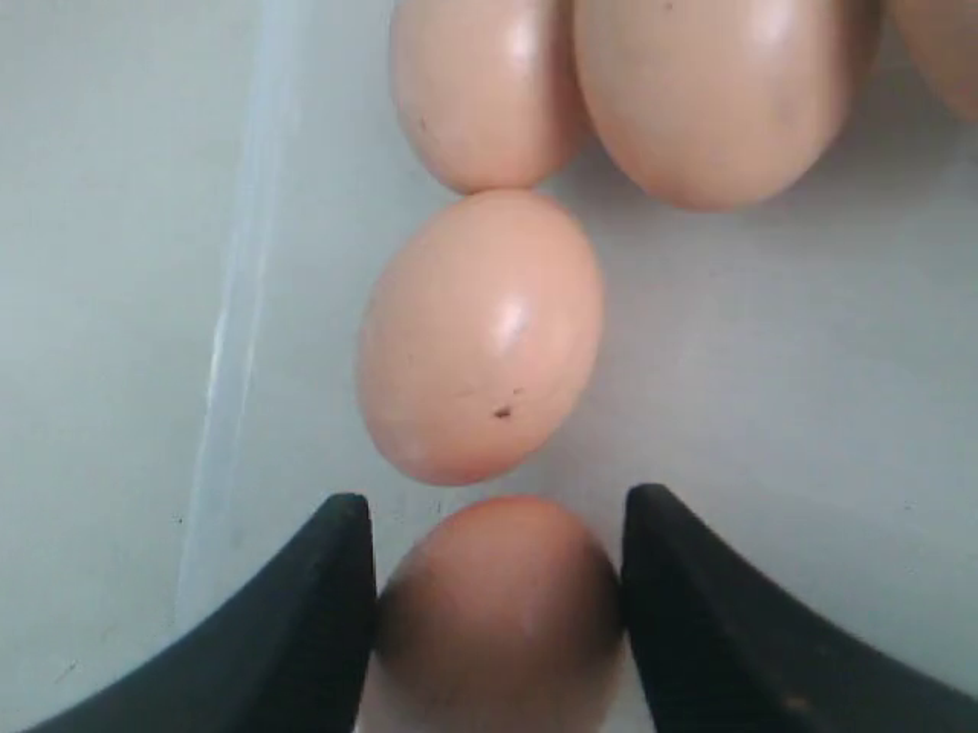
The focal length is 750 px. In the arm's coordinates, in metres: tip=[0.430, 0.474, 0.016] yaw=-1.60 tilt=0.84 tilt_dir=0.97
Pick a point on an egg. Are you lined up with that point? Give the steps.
Egg: pixel (714, 98)
Spot straight below the gripper: (496, 548)
Gap right in the image: about 0.040 m
Gap up in the image: about 0.060 m
Image right, in the arm's axes = (cos(yaw), sin(yaw)) = (cos(-1.60), sin(-1.60)) = (-0.029, -1.000)
Image up, in the arm's axes = (-sin(yaw), cos(yaw)) = (1.000, -0.029)
Move = gap right * image right + gap up * image up = 0.040 * (-0.029, -1.000) + 0.060 * (1.000, -0.029) = (0.059, -0.042) m
Target = tip + move = (0.430, 0.474) + (0.059, -0.042) = (0.489, 0.432) m
Distance to move = sqrt(0.059^2 + (-0.042)^2) = 0.072 m
Lined up (within 0.02 m)? 0.072 >= 0.02, so no
